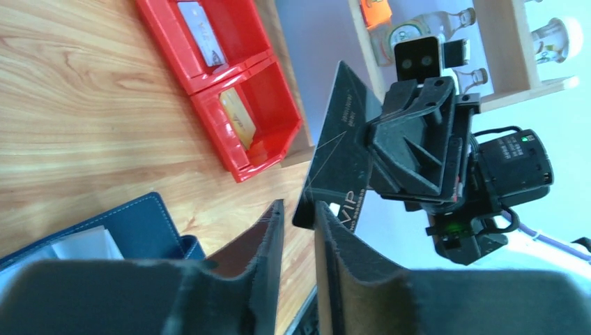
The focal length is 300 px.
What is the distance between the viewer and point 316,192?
5.83 inches

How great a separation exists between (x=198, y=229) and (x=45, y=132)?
168 millimetres

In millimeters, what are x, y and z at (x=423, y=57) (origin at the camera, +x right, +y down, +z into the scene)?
(111, -102, 271)

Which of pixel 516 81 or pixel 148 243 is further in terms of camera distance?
pixel 516 81

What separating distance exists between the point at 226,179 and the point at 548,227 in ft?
2.448

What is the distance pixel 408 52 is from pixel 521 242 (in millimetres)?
264

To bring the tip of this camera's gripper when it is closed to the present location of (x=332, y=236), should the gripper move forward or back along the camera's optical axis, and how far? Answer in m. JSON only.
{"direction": "back", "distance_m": 0.054}

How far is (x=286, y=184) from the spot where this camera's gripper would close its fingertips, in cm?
43.9

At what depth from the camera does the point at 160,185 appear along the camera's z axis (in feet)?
0.994

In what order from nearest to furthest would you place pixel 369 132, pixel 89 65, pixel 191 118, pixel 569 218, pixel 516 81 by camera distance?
pixel 369 132
pixel 89 65
pixel 191 118
pixel 516 81
pixel 569 218

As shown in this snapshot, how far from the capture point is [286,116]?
0.508 meters

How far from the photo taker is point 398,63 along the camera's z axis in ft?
0.924

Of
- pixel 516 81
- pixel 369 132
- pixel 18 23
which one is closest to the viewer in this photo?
pixel 369 132

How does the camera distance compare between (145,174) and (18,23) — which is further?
(145,174)

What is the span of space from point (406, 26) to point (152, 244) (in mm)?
503

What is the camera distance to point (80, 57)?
256 mm

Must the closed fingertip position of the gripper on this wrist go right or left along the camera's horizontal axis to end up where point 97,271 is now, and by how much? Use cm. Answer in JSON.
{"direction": "left", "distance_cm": 2.0}

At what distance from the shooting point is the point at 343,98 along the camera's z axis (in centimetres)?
15.8

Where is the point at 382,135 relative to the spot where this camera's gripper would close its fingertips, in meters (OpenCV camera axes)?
(0.049, -0.038, 0.026)

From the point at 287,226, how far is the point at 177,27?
1.156 ft

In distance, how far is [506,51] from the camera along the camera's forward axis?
0.471 m

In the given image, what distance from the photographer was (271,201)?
508 millimetres

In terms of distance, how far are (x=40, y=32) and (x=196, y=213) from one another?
207mm

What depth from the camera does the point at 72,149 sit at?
231 millimetres

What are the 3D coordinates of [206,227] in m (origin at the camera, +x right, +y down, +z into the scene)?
(-0.110, 0.067, 0.350)

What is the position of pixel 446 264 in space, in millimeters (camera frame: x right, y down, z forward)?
(384, 247, 789)
